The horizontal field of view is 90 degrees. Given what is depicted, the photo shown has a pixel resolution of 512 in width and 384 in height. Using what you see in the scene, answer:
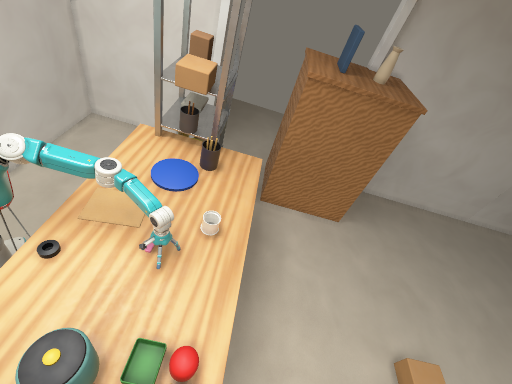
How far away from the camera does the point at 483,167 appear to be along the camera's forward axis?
273.6cm

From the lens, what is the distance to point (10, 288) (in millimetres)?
876

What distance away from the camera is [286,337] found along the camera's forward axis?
1715 mm

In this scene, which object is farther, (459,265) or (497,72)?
(459,265)

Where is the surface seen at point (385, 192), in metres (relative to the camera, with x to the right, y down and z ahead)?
(1.579, 0.006, 3.119)

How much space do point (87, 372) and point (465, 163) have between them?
11.381ft

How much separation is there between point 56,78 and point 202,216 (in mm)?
2091

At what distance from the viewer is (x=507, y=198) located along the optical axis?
2.962 m

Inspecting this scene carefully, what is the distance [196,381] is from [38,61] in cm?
255.6

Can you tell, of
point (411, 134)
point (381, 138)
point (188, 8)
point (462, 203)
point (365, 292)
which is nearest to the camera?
point (188, 8)

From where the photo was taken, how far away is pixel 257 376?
1.517 m

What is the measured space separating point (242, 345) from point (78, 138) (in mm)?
2424

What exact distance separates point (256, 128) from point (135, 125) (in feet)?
5.037

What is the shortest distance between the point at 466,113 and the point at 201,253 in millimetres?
2726

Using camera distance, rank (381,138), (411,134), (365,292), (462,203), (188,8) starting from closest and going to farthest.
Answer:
(188,8) → (381,138) → (365,292) → (411,134) → (462,203)

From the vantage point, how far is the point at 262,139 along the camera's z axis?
3.410 meters

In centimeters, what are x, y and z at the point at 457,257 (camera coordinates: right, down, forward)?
(216.3, 70.3, 274.5)

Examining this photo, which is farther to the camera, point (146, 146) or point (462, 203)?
point (462, 203)

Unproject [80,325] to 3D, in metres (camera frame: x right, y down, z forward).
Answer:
(-0.586, 0.446, 0.853)

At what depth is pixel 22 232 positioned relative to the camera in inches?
68.97

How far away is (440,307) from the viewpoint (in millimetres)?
2220

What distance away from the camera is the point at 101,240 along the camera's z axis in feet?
3.538

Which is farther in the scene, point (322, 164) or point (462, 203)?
point (462, 203)
